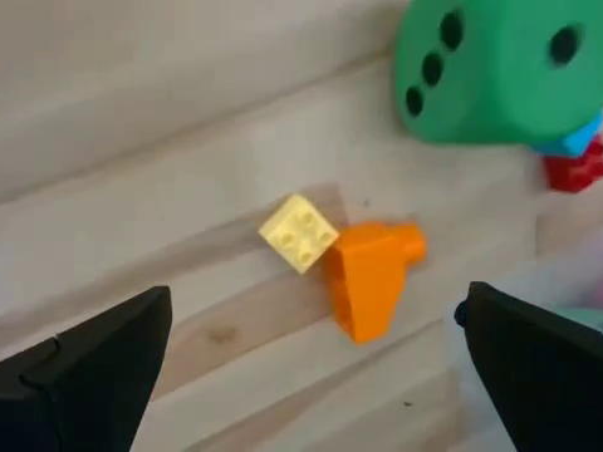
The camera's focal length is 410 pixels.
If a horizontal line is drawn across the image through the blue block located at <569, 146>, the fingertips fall below it.
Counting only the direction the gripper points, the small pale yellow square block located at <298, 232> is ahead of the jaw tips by 11 cm.
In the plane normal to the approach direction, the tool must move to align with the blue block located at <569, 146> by 17 cm to the right and 2 cm up.
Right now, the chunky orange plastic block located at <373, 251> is 13 cm from the gripper tips.
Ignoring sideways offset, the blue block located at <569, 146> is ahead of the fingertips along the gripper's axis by 16 cm.
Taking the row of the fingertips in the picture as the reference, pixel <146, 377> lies below it.
